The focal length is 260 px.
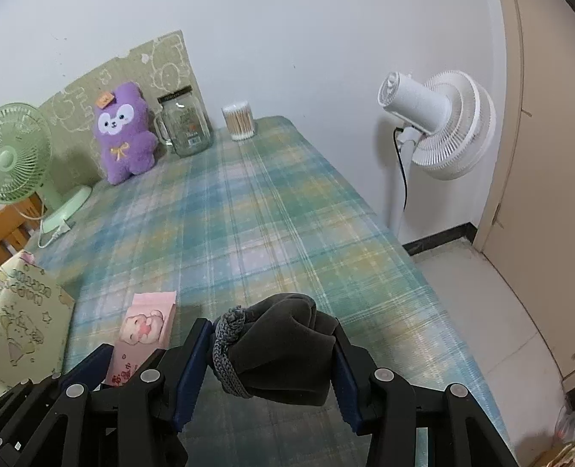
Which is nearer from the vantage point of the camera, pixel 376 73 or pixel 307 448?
pixel 307 448

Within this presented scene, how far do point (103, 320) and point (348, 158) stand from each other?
706mm

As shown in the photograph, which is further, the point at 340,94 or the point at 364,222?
the point at 340,94

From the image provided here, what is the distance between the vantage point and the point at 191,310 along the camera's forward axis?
8.18 inches

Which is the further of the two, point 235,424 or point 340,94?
point 340,94

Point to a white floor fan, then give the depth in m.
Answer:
(435, 123), 0.489 m

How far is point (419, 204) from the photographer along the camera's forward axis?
92.6 centimetres

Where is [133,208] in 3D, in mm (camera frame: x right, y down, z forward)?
(-252, -47, 380)

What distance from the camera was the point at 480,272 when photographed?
0.98 m

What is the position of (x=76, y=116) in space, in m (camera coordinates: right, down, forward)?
(-0.505, -0.310, 0.444)

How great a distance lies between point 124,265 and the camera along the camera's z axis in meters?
0.27

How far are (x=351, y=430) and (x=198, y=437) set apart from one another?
0.322 feet

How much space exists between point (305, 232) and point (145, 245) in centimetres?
19.7

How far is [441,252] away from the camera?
1.11 metres

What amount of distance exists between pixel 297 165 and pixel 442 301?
91.4 cm

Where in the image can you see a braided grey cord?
(221, 357)

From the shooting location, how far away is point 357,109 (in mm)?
643

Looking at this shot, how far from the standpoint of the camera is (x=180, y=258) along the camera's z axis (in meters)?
0.26

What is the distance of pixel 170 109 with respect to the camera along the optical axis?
43.6 centimetres
